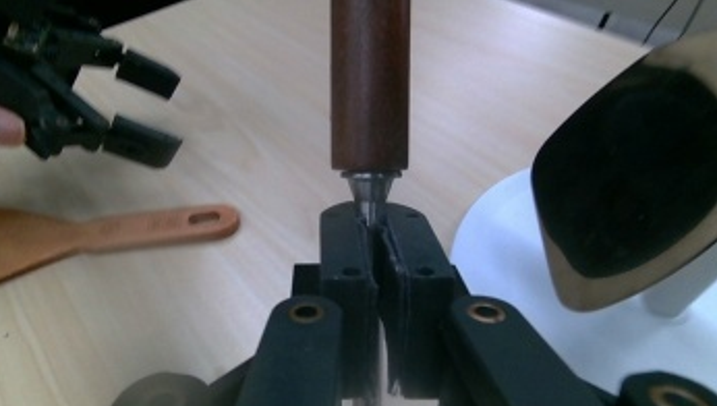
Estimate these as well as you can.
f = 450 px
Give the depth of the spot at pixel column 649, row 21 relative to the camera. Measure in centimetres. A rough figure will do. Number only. 128
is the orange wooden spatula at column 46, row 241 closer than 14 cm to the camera no
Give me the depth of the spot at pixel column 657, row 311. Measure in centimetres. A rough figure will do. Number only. 23
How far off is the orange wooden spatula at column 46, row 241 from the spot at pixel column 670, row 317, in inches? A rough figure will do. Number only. 13
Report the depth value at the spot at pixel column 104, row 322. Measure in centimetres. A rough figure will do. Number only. 23
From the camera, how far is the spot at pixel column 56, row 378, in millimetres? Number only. 208
